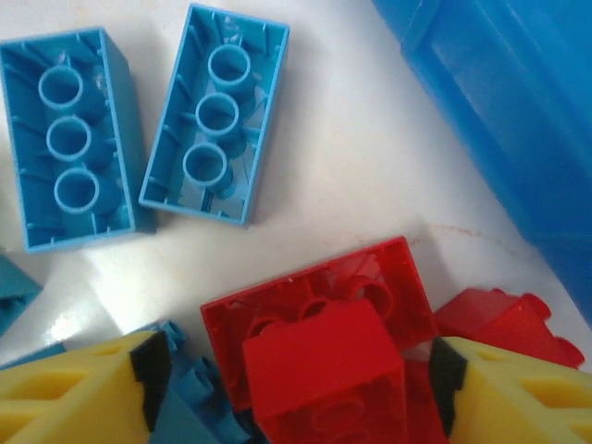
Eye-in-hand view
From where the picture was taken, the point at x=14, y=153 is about 4.1 inches away.
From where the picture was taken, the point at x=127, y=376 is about 2.9 inches away.
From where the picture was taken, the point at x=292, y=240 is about 5.1 inches away.
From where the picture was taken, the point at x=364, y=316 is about 3.3 inches away.
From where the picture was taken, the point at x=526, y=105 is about 3.5 inches away.
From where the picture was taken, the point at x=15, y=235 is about 4.9 inches away.
